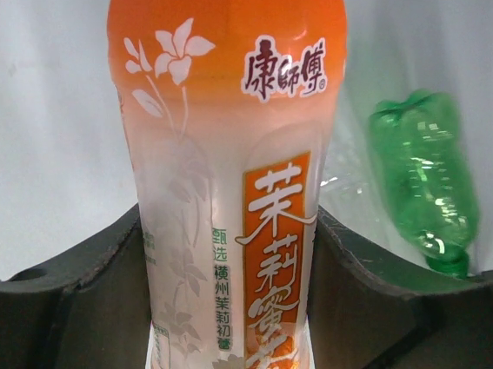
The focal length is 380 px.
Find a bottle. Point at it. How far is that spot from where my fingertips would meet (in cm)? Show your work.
Where the fingertips would meet: pixel (232, 205), depth: about 14.9 cm
Bottle: pixel (228, 126), depth: about 8.2 cm
Ahead = object depth - fingertip depth = 8.2 - 14.9 = -6.7 cm
Right of the fingertips: about 0.0 cm
Down from the fingertips: about -2.5 cm
Straight-line distance = sqrt(ahead^2 + right^2 + down^2) = sqrt((-6.7)^2 + 0.0^2 + (-2.5)^2) = 7.2 cm
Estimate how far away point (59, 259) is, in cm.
8.7
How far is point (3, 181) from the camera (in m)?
0.234
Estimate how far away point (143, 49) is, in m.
0.079
